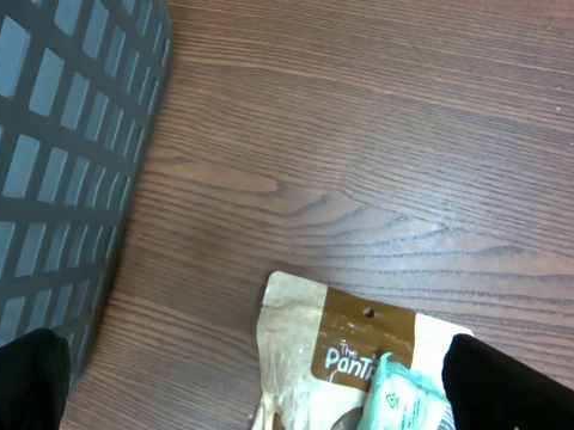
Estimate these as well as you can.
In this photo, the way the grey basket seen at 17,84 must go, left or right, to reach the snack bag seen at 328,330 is right.
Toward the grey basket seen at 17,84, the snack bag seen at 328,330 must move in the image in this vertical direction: up.
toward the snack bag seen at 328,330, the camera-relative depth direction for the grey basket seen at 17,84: farther
